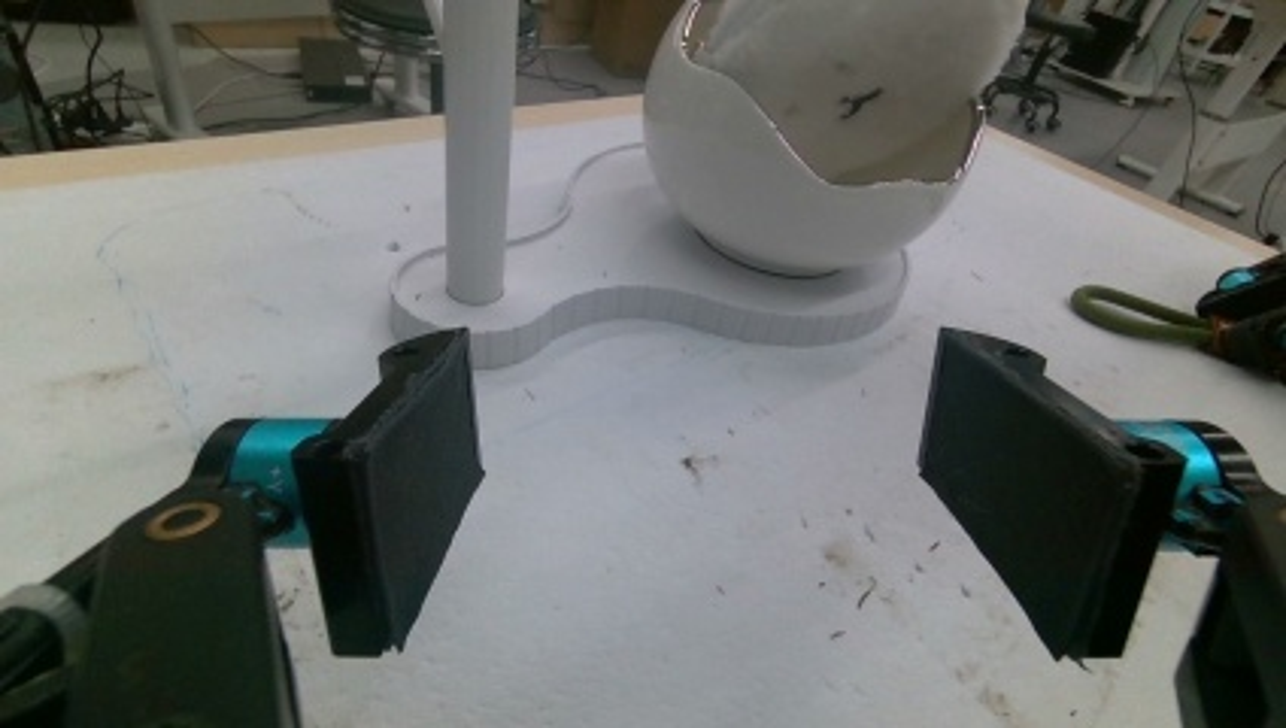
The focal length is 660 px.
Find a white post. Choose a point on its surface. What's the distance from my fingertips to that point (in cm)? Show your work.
Where the fingertips would meet: at (703, 400), depth ≈ 11.2 cm
White post: at (474, 104), depth ≈ 19.0 cm
Forward = object depth - fingertip depth = 19.0 - 11.2 = 7.8 cm
Right of the fingertips ≈ -5.9 cm
Down from the fingertips ≈ -8.1 cm
Total distance = √(forward² + right² + down²) = √(7.8² + (-5.9)² + (-8.1)²) = 12.7 cm
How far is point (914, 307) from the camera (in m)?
0.314
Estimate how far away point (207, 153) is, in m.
0.304
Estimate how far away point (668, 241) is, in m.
0.288
